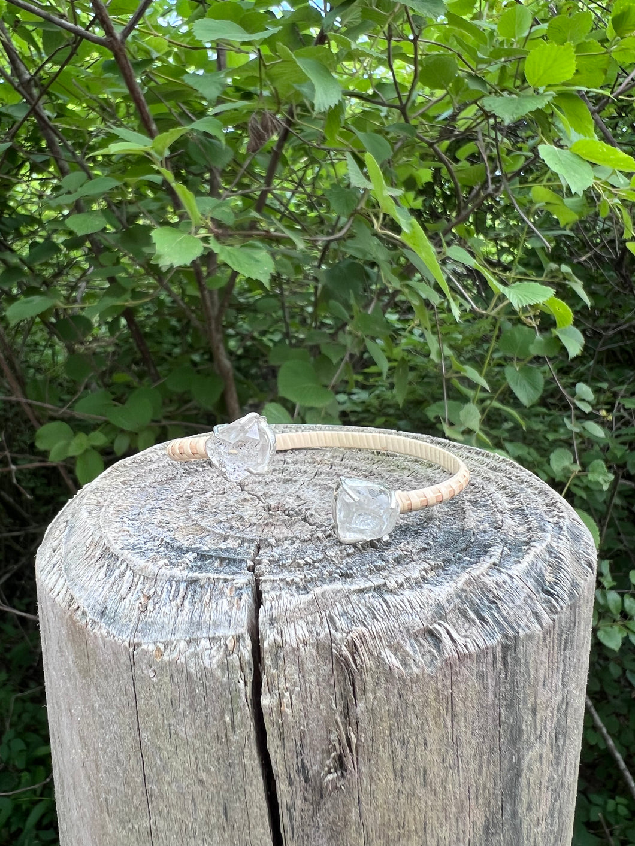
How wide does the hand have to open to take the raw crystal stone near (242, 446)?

13 mm

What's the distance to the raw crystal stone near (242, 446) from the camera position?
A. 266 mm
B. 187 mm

B

